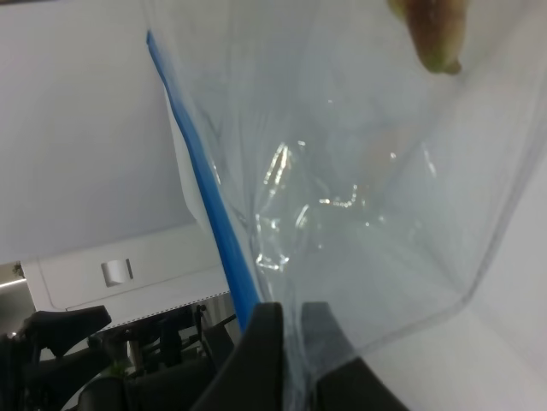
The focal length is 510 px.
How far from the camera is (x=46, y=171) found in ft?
2.64

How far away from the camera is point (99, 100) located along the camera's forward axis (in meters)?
0.74

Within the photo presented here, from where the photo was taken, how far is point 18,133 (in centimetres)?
74.3

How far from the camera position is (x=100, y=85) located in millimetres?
724

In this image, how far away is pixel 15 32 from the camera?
0.65 metres

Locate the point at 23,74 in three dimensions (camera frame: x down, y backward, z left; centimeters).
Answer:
(-17.7, -68.4, 32.6)

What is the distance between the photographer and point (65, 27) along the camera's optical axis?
65.7cm

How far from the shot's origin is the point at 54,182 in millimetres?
824

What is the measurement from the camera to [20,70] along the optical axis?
680 mm

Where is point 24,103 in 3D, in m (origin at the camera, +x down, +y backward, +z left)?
(-0.145, -0.713, 0.339)

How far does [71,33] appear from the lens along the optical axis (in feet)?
2.18
